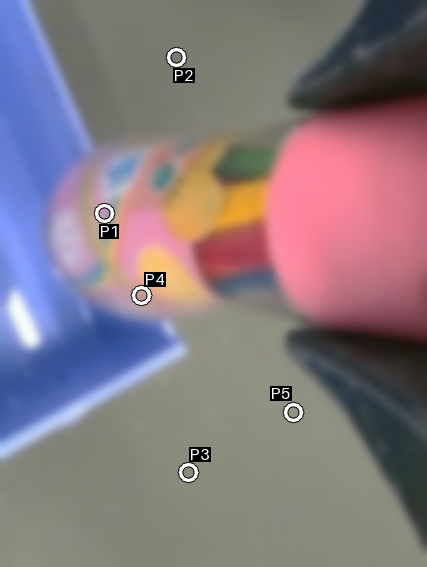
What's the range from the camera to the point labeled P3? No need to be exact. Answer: 34 centimetres.
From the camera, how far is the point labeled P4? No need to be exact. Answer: 17 centimetres.
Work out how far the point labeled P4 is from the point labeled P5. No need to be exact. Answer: 20 centimetres.
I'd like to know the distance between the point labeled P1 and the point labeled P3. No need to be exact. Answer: 19 centimetres.
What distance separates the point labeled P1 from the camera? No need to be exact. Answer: 17 centimetres.
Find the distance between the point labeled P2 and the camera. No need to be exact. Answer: 34 centimetres.
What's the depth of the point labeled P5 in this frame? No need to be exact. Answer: 36 centimetres.
